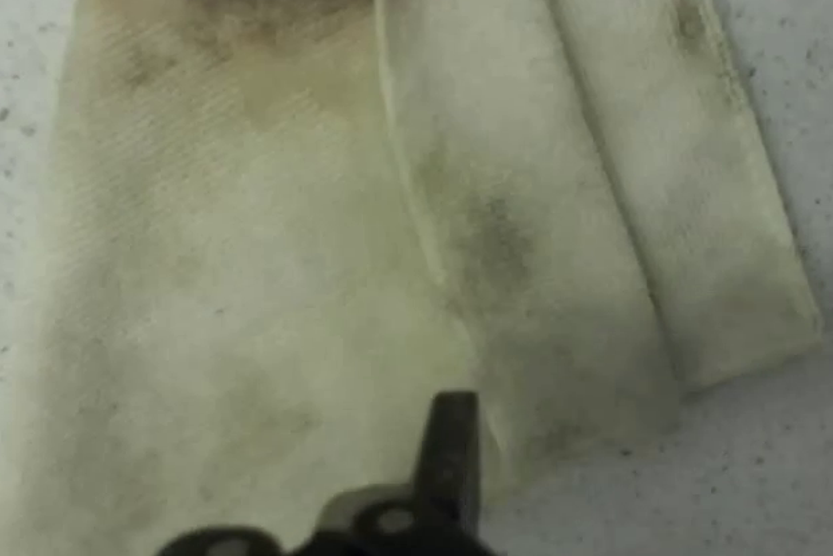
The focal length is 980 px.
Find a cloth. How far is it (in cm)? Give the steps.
Position in the image: (413, 192)
Edges: (28, 300), (812, 300)
Size in the image = 812 − 28 = 784 px
Actual size ≈ 19.8 cm
Depth = focal length × actual size / size in the image = 980 × 19.8 / 784 = 24.8 cm
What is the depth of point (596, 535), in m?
0.286
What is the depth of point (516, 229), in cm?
24.5
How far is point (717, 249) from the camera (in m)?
0.256
